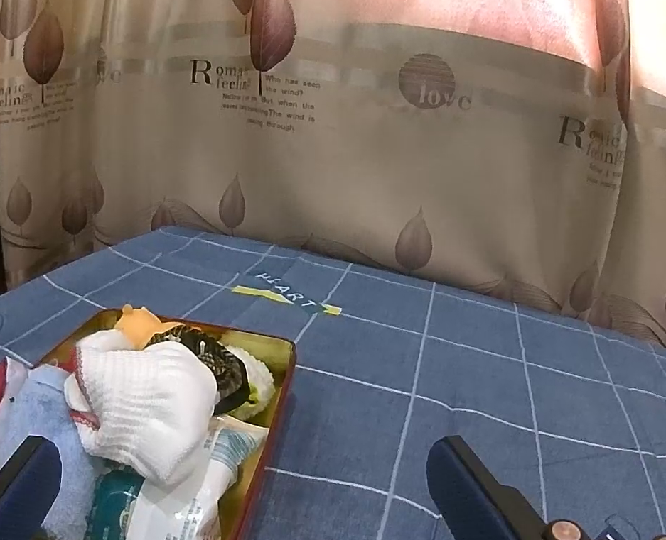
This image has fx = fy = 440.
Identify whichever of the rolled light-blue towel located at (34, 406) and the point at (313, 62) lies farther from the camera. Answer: point at (313, 62)
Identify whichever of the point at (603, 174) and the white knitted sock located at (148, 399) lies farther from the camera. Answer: point at (603, 174)
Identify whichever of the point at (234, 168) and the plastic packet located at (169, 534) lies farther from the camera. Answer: point at (234, 168)
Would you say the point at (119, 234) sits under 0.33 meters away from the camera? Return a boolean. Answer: False
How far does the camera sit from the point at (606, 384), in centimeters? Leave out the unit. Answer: 43.3
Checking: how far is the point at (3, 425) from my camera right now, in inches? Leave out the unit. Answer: 7.1
